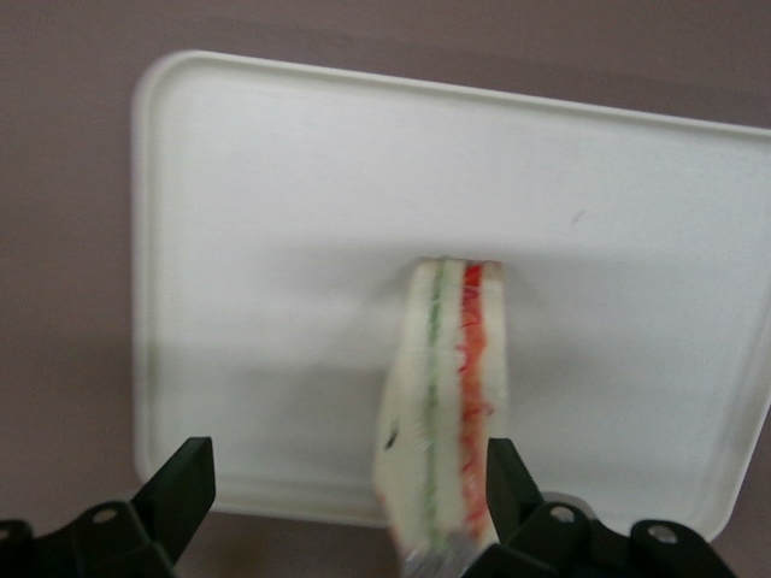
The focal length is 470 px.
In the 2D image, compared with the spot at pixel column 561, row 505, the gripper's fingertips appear higher.
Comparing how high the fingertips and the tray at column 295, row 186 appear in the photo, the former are lower.
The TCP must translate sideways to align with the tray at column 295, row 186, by 3.9 cm left.
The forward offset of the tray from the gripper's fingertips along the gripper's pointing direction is 11.5 cm.
